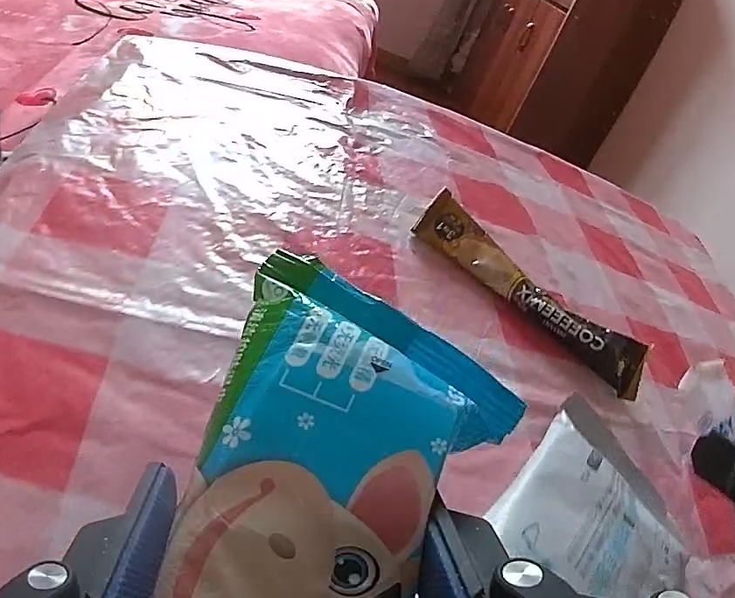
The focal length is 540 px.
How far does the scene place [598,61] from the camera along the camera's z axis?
1.398m

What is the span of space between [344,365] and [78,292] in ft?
0.428

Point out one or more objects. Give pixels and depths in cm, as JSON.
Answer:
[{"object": "blue cartoon wipes pack", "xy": [325, 527], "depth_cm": 9.2}]

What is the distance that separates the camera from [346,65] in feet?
2.645

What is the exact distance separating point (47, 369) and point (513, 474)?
0.584 ft

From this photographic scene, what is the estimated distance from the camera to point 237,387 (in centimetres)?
10.8

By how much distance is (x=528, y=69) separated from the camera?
154.8 centimetres

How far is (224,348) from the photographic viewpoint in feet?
0.635

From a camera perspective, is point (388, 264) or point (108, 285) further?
point (388, 264)

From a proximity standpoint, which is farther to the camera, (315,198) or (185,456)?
(315,198)

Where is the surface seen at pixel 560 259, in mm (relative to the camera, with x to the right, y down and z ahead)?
(130, -27, 345)

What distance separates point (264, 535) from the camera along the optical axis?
0.090 metres

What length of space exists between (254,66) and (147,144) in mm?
168

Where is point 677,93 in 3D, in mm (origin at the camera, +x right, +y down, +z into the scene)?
(874, -570, 1230)

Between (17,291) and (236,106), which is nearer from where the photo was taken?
(17,291)

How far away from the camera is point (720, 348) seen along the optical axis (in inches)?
14.44

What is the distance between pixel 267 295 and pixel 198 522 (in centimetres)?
5.6

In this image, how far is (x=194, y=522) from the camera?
9.1 cm
